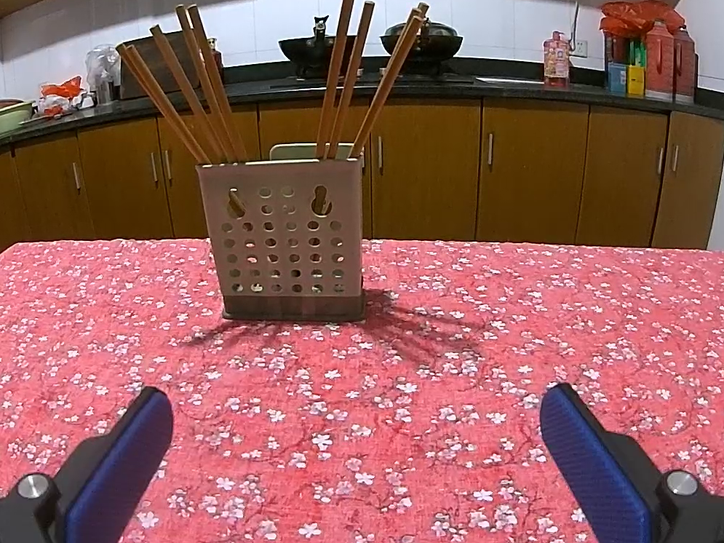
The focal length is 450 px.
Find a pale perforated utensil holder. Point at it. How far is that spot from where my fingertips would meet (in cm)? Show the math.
Where the fingertips would meet: pixel (361, 390), depth: about 12.9 cm
Pale perforated utensil holder: pixel (284, 224), depth: about 35.7 cm
Ahead = object depth - fingertip depth = 35.7 - 12.9 = 22.8 cm
Right of the fingertips: about -6.0 cm
Down from the fingertips: about -7.1 cm
Total distance = sqrt(ahead^2 + right^2 + down^2) = sqrt(22.8^2 + (-6.0)^2 + (-7.1)^2) = 24.6 cm
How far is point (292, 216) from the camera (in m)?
0.353
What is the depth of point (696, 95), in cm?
154.5
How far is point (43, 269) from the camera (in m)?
0.499
